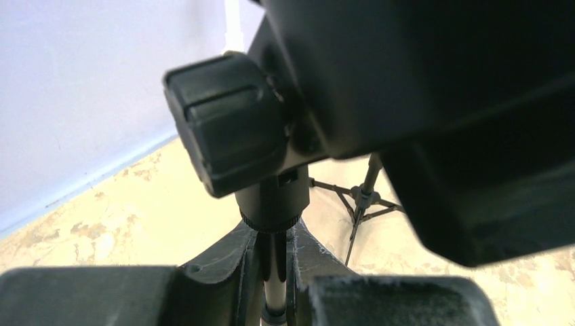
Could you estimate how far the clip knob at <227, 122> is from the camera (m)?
0.050 metres
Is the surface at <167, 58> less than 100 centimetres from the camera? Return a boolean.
true
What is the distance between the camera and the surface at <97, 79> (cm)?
43.8 centimetres
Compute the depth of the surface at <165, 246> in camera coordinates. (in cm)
39.4 centimetres
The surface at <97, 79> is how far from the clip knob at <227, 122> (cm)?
49.6 centimetres
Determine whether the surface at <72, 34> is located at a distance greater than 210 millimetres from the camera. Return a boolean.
true
